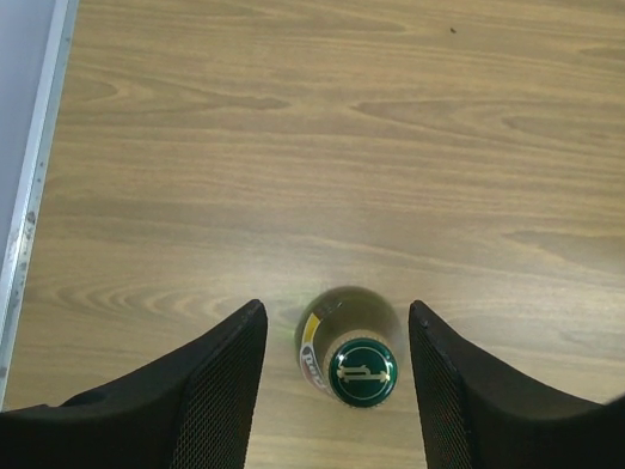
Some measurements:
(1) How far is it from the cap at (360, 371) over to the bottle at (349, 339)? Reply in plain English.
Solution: A string stretched from the cap at (360, 371) to the bottle at (349, 339) would measure 1.2cm.
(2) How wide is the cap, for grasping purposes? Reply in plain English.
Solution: A gripper closing on the cap needs an opening of about 2.6cm.
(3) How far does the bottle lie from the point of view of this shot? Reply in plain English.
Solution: The camera's distance to the bottle comes out to 17.1cm.
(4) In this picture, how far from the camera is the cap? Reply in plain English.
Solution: The photo places the cap at a depth of 16.7cm.
